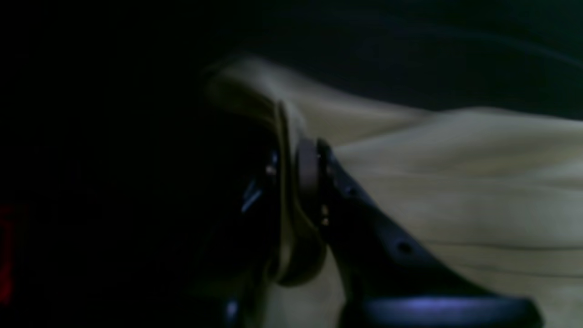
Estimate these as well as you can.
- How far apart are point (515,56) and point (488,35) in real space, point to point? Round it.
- 0.03 m.
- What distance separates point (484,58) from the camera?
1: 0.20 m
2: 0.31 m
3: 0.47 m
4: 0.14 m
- 1
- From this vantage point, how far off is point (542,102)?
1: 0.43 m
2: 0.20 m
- 2
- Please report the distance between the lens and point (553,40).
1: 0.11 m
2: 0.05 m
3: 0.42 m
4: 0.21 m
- 4
